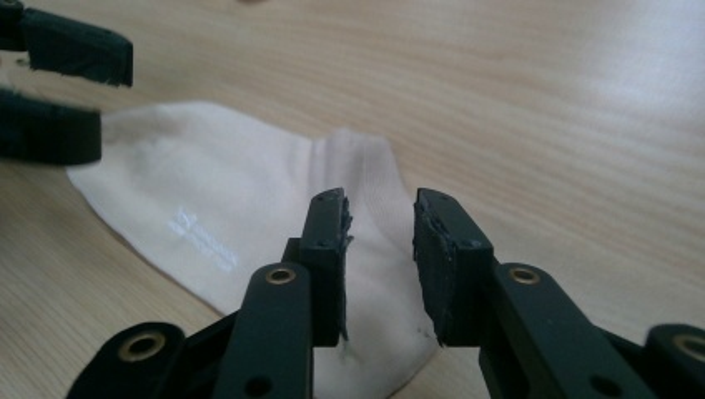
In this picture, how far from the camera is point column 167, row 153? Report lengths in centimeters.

It's roughly 18.1 cm from the lens.

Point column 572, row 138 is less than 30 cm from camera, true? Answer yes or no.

yes

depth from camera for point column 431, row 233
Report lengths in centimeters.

Depth: 8.2 cm.

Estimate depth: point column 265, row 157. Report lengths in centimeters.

Close to 17.2 cm.

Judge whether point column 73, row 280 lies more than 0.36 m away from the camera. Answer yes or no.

no

